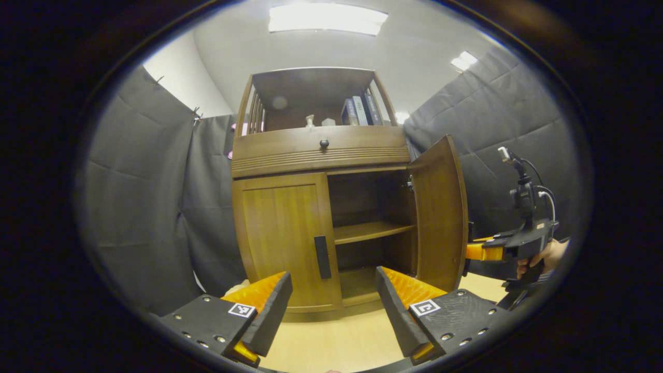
The distance from the surface at (356, 145) to the shoe cabinet at (321, 207) is 10.7 in.
In camera coordinates, the shoe cabinet at (321, 207) has a depth of 20.7 in.
The surface at (311, 232) has a depth from the camera of 20.1 in.
Going straight from the surface at (311, 232) to the surface at (357, 85) covers 34.8 in.
Of the surface at (356, 145) and the surface at (276, 96), the more remote from the camera is the surface at (276, 96).
